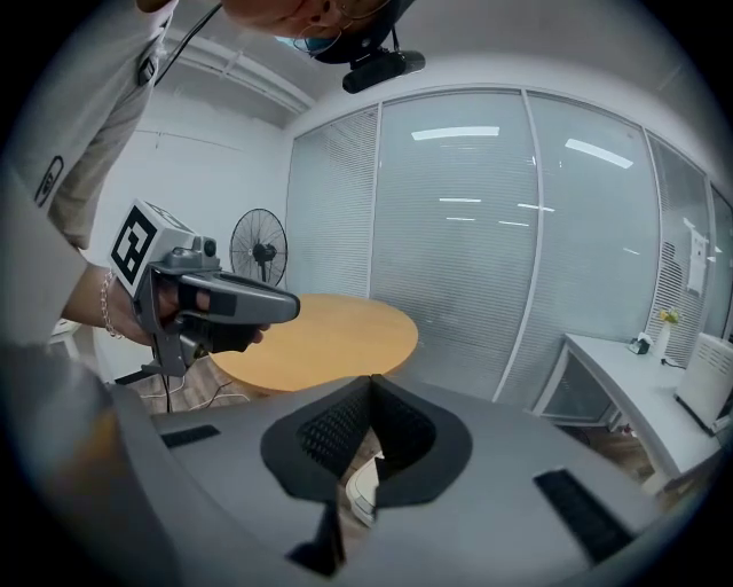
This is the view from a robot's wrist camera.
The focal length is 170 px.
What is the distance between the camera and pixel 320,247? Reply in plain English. Looks like 152 cm.
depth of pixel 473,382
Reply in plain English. About 108 cm.
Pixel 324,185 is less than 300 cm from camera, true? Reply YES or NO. YES
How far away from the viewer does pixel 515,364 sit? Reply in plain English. That's 92 cm.
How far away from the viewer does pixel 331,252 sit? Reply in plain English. Pixel 331,252 sits about 146 cm away.
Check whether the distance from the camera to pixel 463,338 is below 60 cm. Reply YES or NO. NO
